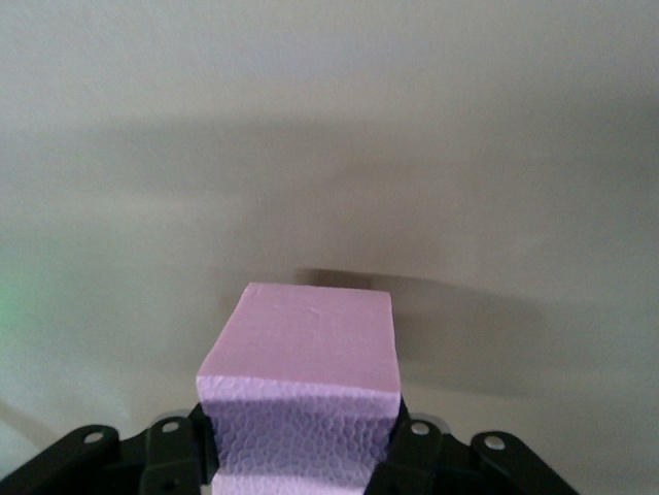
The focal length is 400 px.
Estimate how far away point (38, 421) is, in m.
0.305
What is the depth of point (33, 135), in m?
0.186
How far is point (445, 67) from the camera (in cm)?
14.4
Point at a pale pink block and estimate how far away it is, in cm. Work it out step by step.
Pixel: (299, 378)
Opposite edges: (198, 389), (400, 389)
Span in pixels = 400 - 198 = 202 px
True span ~ 5.9 cm
Distance from the camera = focal length * true span / span in pixels = 400 * 5.9 / 202 = 11.7 cm
